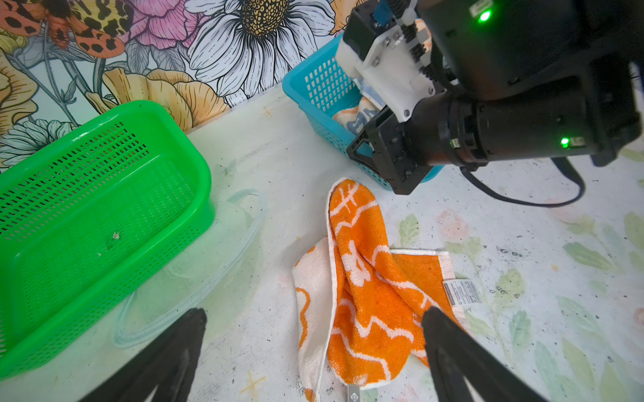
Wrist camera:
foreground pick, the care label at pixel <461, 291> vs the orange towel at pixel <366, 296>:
The orange towel
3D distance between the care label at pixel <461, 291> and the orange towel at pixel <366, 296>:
14.2 centimeters
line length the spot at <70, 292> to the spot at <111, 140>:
23.0 centimeters
